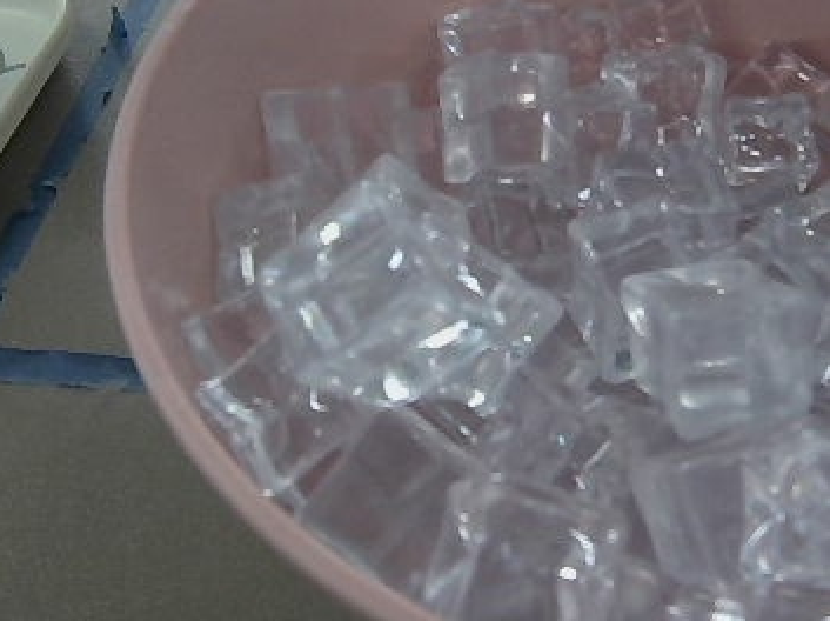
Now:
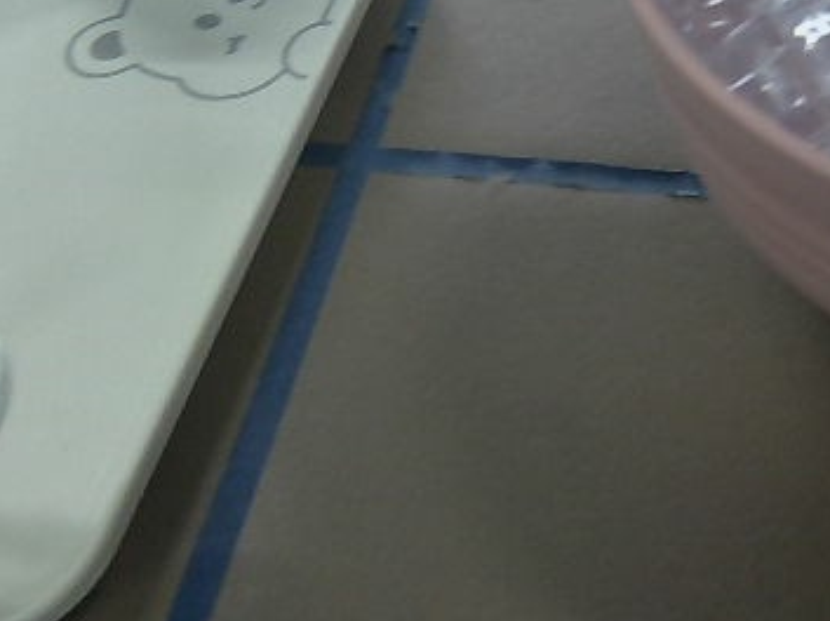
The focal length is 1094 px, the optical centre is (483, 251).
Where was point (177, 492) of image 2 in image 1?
out of view
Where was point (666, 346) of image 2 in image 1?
out of view
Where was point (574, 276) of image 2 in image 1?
[178, 524]
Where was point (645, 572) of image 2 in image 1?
out of view
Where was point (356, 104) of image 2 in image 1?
out of view
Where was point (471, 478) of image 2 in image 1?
out of view
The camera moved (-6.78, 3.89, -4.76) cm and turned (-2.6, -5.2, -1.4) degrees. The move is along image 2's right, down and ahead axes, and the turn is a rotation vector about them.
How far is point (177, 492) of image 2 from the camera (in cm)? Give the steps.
In image 1: out of view, so can't triangulate
Depth: about 26.0 cm
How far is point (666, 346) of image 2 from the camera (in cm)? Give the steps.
In image 1: out of view, so can't triangulate
Depth: about 26.8 cm
